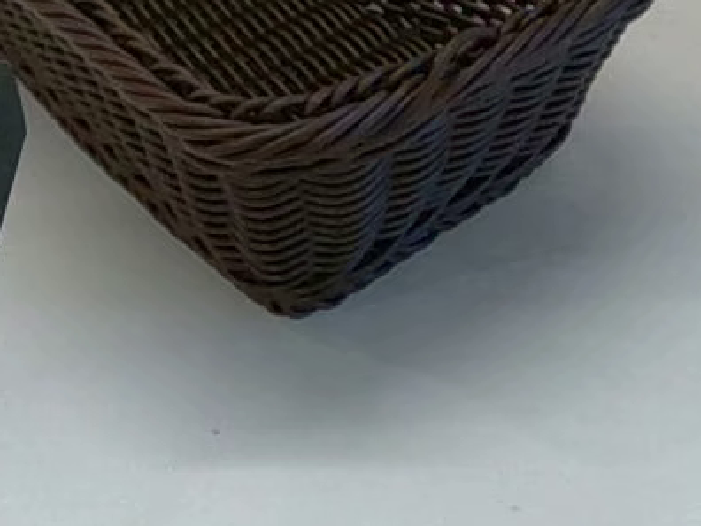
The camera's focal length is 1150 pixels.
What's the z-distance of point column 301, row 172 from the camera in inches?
Around 11.5 inches
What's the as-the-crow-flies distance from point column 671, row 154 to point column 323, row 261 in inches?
Around 5.9 inches
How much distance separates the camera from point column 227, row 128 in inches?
Around 11.4 inches
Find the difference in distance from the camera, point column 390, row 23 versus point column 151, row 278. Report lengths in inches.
Around 3.1 inches
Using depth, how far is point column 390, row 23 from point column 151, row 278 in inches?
Around 6.0 inches
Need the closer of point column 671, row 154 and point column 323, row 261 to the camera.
Point column 323, row 261
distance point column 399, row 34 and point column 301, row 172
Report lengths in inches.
Around 6.9 inches
